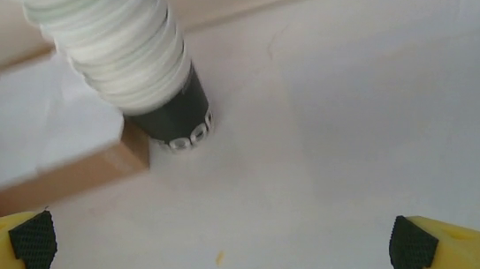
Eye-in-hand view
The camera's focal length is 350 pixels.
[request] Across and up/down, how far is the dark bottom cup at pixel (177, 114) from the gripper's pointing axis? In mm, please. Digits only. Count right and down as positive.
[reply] [-38, 68]
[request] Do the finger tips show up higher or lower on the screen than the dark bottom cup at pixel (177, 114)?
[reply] lower
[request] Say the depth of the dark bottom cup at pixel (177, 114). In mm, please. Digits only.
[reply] 299
